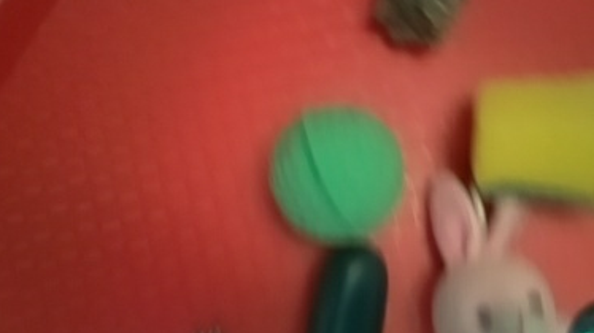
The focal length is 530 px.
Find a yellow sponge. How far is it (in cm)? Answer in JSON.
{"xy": [555, 138], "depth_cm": 16.3}
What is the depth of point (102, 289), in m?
0.17
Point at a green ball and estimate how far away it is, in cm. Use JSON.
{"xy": [335, 165], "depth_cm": 16.1}
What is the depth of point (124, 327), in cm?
17.2
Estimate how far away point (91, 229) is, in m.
0.17
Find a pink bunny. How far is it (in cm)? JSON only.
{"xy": [499, 332], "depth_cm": 15.4}
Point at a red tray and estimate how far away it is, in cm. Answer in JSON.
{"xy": [177, 3], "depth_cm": 18.0}
